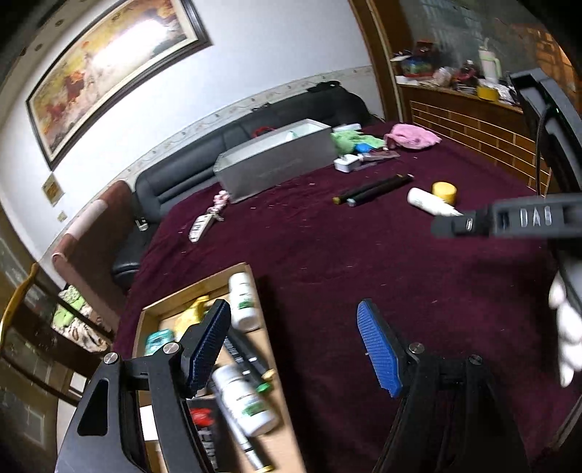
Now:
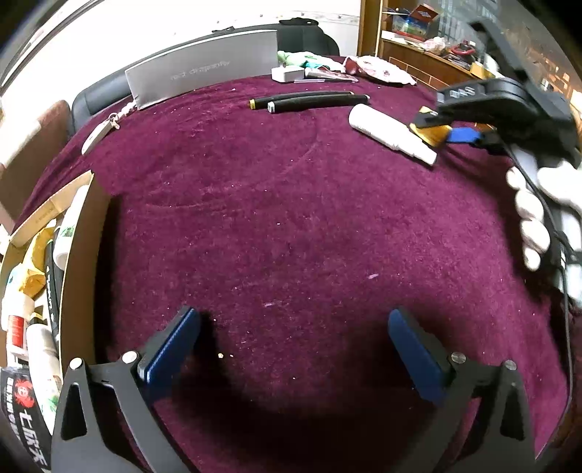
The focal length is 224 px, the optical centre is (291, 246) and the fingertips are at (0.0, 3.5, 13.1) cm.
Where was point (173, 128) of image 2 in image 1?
[285, 223]
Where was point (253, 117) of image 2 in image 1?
[341, 211]
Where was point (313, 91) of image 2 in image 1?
[374, 181]
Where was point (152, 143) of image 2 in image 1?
[272, 236]
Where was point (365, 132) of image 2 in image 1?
[417, 206]
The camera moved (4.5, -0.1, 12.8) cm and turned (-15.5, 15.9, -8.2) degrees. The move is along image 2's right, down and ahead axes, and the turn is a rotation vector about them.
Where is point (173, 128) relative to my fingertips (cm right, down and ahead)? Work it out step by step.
In image 1: (285, 223)
Lens distortion: too large to triangulate
Depth by eye ≈ 23.3 cm
Right of the camera ≈ -15.5 cm
Down from the camera ≈ -15.4 cm
Offset = (right, down, depth) − fingertips = (-15.5, -15.4, 23.3) − (0.0, 3.5, 13.1) = (-15.5, -18.9, 10.2) cm
Would the fingertips close on that exact spot? no
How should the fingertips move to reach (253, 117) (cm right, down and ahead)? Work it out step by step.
In image 1: (341, 211)
Lens distortion: too large to triangulate
Depth by eye ≈ 23.2 cm
Right of the camera ≈ -4.5 cm
Down from the camera ≈ -15.3 cm
Offset = (right, down, depth) − fingertips = (-4.5, -15.3, 23.2) − (0.0, 3.5, 13.1) = (-4.5, -18.8, 10.1) cm
Would the fingertips close on that exact spot? no
